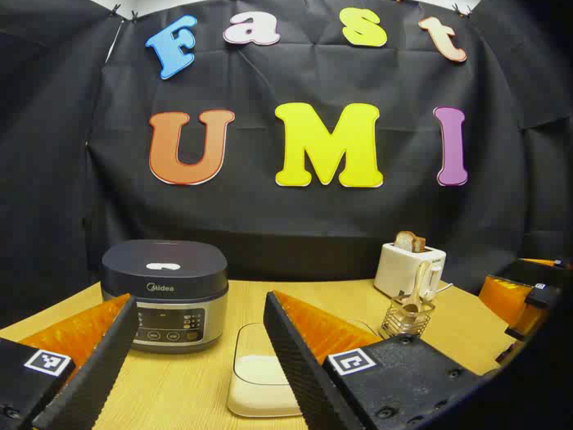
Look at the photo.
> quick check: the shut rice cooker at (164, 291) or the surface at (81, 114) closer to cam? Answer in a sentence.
Between the shut rice cooker at (164, 291) and the surface at (81, 114), the lens is nearest to the shut rice cooker at (164, 291).
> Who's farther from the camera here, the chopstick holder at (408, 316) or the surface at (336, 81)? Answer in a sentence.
Depth comparison of the chopstick holder at (408, 316) and the surface at (336, 81): the farther is the surface at (336, 81).
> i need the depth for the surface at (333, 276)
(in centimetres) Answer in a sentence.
The surface at (333, 276) is at a depth of 83.0 cm.
